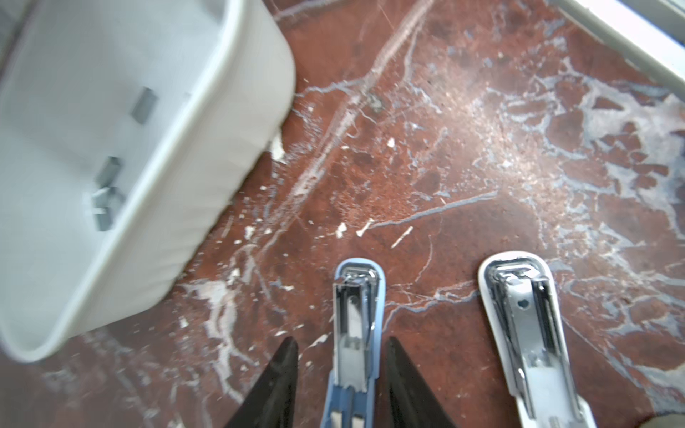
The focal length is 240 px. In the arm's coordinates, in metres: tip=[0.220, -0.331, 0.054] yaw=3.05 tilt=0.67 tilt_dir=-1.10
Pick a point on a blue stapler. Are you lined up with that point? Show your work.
Blue stapler: pixel (356, 315)
Spot straight below the gripper: (361, 326)
Offset right in the image: about -0.003 m
Offset up in the image: about 0.005 m
Image right, in the arm's axes = (cos(yaw), sin(yaw)) = (cos(3.05), sin(3.05)) = (-0.996, 0.091)
Image up, in the arm's axes = (-sin(yaw), cos(yaw)) = (-0.091, -0.996)
Move = offset right * image right + offset up * image up = -0.003 * (-0.996, 0.091) + 0.005 * (-0.091, -0.996) = (0.003, -0.005) m
Target = tip + move = (0.220, -0.331) + (0.003, -0.005) = (0.223, -0.336) m
Length of the move = sqrt(0.003^2 + (-0.005)^2) = 0.006 m
Lined up (within 0.02 m)? 0.006 < 0.02, so yes
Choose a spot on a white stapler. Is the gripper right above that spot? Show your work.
White stapler: pixel (526, 325)
Spot straight below the gripper: (361, 326)
Offset right in the image: about 0.070 m
Offset up in the image: about 0.007 m
Image right, in the arm's axes = (cos(yaw), sin(yaw)) = (cos(3.05), sin(3.05)) = (-0.996, 0.091)
Image up, in the arm's axes = (-sin(yaw), cos(yaw)) = (-0.091, -0.996)
Move = offset right * image right + offset up * image up = 0.070 * (-0.996, 0.091) + 0.007 * (-0.091, -0.996) = (-0.070, -0.001) m
Target = tip + move = (0.220, -0.331) + (-0.070, -0.001) = (0.150, -0.332) m
Length of the move = sqrt((-0.070)^2 + (-0.001)^2) = 0.070 m
Lined up (within 0.02 m)? 0.070 >= 0.02, so no
